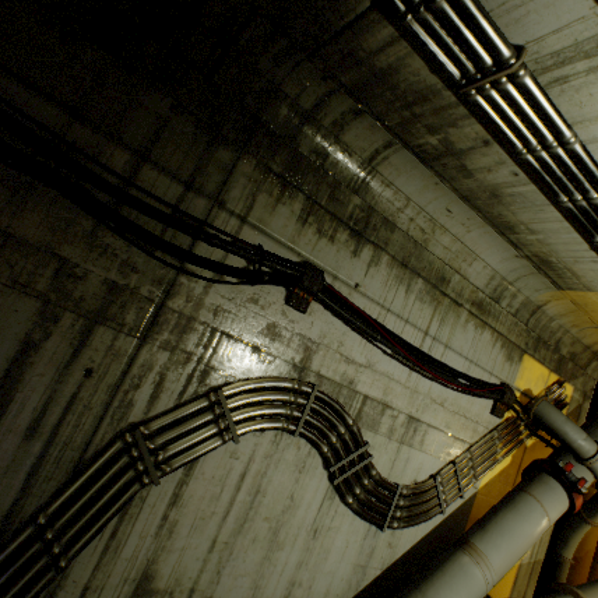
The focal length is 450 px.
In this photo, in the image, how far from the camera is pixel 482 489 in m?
5.07

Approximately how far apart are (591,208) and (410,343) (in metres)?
1.90

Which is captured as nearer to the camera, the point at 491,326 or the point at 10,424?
the point at 10,424

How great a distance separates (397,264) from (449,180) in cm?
90

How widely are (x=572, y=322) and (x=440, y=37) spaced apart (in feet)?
14.6

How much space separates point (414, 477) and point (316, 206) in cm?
292

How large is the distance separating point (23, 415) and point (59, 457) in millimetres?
353

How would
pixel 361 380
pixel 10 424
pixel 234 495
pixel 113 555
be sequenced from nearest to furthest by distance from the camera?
pixel 10 424
pixel 113 555
pixel 234 495
pixel 361 380

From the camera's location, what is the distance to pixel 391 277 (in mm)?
4206

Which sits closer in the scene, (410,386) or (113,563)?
(113,563)

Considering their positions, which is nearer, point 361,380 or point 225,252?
point 225,252

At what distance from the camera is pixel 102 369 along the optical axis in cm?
308

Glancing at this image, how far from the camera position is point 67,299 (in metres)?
2.96

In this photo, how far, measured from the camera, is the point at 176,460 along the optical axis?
3280mm

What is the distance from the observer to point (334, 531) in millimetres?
4081

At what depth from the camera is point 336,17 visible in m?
2.71

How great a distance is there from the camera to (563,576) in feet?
18.4

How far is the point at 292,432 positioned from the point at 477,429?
96.7 inches

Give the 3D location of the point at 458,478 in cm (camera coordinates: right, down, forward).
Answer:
(175, 194, 471)

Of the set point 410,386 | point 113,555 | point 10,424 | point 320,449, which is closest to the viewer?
point 10,424

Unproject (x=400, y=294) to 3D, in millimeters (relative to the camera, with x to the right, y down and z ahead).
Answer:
(1000, -46, 4268)

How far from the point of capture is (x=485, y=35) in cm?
220

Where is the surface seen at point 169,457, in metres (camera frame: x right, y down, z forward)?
(-0.89, 1.12, 3.25)
